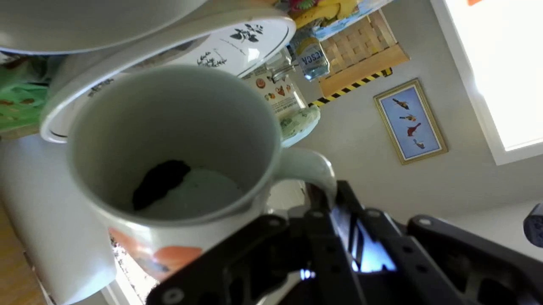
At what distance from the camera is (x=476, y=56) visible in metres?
1.99

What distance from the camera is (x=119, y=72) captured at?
0.26m

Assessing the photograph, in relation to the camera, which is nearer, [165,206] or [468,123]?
[165,206]

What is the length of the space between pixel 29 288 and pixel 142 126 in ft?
1.40

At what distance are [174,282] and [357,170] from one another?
2123 millimetres

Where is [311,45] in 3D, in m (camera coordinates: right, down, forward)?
(0.076, -0.210, 0.606)

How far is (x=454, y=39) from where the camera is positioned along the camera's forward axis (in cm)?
192.7

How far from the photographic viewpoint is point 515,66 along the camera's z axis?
6.370 feet

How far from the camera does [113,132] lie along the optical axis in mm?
156

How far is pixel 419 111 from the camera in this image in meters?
1.96

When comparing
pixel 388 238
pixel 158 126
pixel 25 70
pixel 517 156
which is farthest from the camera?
pixel 517 156

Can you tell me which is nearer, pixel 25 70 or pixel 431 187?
pixel 25 70

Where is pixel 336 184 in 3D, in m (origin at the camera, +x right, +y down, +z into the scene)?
(0.031, 0.015, 0.151)

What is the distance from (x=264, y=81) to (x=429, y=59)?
179.0 cm

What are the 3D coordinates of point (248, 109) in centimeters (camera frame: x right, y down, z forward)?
(-1.3, -2.3, 16.4)

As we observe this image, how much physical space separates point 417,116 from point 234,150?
202.2 centimetres

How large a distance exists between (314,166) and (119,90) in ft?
0.33

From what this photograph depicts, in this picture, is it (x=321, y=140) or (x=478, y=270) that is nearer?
(x=478, y=270)

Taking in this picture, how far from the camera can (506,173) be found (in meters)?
1.87

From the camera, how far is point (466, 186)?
1937 millimetres

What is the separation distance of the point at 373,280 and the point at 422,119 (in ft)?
6.89

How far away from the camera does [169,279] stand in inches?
3.37

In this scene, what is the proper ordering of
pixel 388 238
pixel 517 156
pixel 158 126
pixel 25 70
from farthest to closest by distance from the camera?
pixel 517 156 → pixel 25 70 → pixel 158 126 → pixel 388 238
